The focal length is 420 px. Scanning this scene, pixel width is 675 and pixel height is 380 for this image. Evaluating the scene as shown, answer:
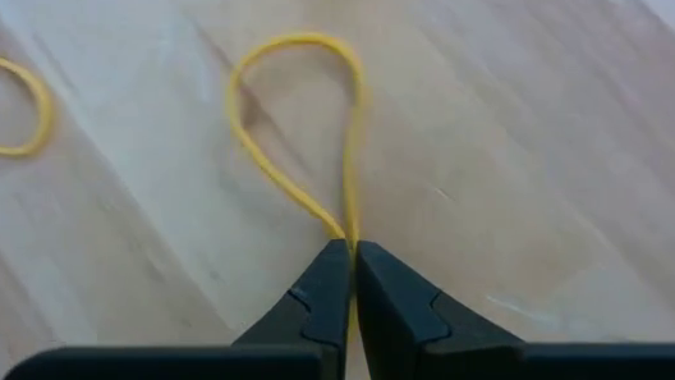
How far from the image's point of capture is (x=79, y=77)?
0.119m

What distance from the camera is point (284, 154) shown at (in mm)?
111

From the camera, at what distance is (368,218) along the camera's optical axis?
10.8 centimetres

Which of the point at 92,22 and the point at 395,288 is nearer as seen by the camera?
the point at 395,288

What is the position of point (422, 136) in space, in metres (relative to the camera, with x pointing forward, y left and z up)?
(0.107, -0.021, 0.014)

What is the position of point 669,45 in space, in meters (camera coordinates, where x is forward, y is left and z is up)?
(0.102, -0.079, 0.034)

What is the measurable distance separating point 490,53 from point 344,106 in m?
0.039

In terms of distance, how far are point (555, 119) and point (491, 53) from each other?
0.074 feet

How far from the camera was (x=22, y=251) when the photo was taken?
4.68 inches

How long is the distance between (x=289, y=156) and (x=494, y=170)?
0.171ft

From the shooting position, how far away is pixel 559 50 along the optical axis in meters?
0.104

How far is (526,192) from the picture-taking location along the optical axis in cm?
10.4

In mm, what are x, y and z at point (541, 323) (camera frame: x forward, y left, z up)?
(102, -49, -32)

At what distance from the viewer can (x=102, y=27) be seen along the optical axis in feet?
0.389

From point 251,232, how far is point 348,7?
65 mm

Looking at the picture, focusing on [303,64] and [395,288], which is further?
[303,64]

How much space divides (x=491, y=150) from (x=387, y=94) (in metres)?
0.029

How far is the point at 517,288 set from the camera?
10.3 centimetres

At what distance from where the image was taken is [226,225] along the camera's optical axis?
0.368 feet
